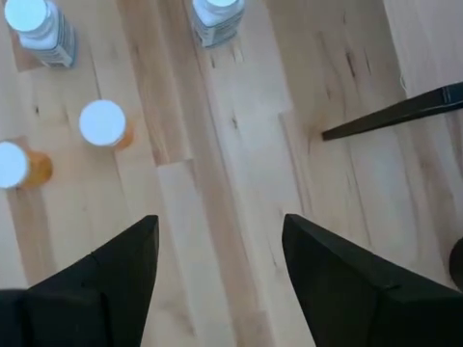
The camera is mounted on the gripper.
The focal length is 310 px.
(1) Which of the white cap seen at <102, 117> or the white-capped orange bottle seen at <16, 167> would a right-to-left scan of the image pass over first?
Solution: the white cap
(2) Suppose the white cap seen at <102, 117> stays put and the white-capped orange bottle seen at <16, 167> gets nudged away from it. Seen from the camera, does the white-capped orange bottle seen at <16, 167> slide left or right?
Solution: left
